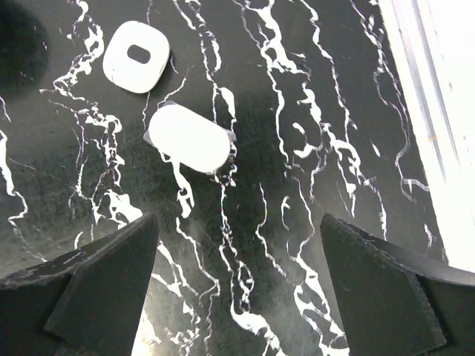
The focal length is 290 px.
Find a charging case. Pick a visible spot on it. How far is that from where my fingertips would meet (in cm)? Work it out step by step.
Where the fingertips would meet: at (236, 219), depth ≈ 14.9 cm
Charging case: at (137, 52), depth ≈ 22.5 cm
Ahead = object depth - fingertip depth = 22.5 - 14.9 = 7.6 cm
Right of the fingertips ≈ -7.8 cm
Down from the fingertips ≈ -12.0 cm
Straight-line distance = √(ahead² + right² + down²) = √(7.6² + (-7.8)² + (-12.0)²) = 16.2 cm
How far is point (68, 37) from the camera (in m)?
0.248
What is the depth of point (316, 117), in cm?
25.0
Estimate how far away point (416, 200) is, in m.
0.250
